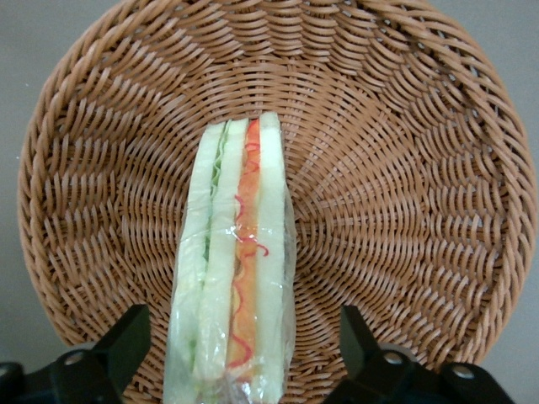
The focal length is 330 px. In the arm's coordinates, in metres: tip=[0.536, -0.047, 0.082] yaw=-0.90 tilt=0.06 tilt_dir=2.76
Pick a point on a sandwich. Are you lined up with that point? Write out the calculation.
Sandwich: pixel (235, 268)
Going straight down, the gripper lands at: (247, 310)
Error right in the picture ≈ -0.003 m
Error up in the picture ≈ 0.029 m
Picture right, in the arm's axes = (cos(yaw), sin(yaw)) = (cos(-0.90), sin(-0.90)) = (0.622, -0.783)
Picture up, in the arm's axes = (-sin(yaw), cos(yaw)) = (0.783, 0.622)
Move = error right × picture right + error up × picture up = -0.003 × (0.622, -0.783) + 0.029 × (0.783, 0.622) = (0.021, 0.020) m
Goal = tip + move = (0.536, -0.047) + (0.021, 0.020) = (0.557, -0.027) m
Length of the move = √(0.021² + 0.020²) = 0.029 m
Lined up (within 0.02 m)? 0.029 ≥ 0.02, so no
